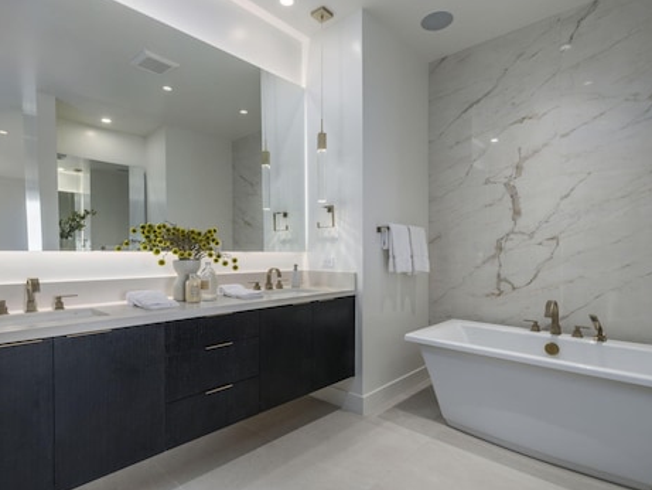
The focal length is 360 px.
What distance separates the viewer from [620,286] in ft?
7.98

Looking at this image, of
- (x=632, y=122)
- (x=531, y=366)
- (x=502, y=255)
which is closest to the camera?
(x=531, y=366)

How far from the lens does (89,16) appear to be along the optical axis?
195cm

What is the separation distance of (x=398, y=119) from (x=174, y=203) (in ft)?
6.02

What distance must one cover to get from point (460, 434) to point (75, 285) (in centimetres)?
238

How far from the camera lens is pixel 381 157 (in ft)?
9.11

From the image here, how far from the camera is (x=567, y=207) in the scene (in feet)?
8.63

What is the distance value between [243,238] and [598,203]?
98.3 inches

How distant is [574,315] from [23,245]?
133 inches

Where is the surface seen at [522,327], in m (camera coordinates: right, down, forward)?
(1.52, 0.64, 2.81)

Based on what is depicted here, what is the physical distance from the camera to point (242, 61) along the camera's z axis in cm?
261

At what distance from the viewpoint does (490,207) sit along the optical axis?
3003 millimetres

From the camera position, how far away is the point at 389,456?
80.7 inches

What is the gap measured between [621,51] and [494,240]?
1.48 metres

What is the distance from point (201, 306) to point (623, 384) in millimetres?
2061

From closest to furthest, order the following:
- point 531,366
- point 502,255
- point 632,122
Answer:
1. point 531,366
2. point 632,122
3. point 502,255

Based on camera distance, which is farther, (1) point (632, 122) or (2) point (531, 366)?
(1) point (632, 122)

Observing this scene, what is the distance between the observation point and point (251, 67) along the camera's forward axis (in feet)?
8.77

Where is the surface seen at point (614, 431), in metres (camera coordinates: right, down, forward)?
(1.40, 0.90, 1.78)

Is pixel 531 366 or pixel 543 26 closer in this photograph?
pixel 531 366

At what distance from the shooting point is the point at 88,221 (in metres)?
1.98

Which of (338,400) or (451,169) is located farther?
(451,169)

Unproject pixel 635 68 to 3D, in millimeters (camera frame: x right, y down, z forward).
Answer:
(2019, -1148, 2372)
